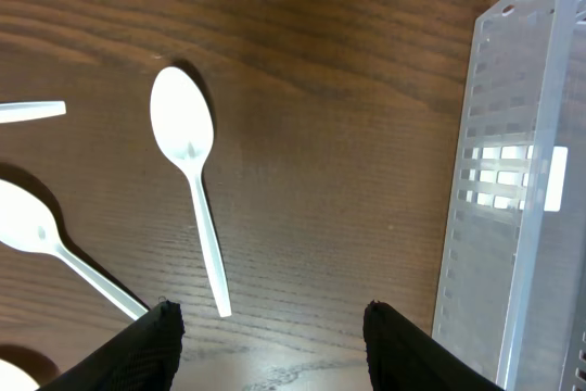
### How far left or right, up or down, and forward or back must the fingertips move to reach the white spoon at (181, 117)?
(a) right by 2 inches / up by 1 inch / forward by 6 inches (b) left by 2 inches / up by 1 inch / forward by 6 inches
b

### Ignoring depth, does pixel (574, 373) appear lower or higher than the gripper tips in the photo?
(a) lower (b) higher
a

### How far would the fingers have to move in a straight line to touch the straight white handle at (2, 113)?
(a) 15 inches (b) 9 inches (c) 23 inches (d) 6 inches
b

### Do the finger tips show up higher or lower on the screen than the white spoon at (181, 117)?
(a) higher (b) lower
b

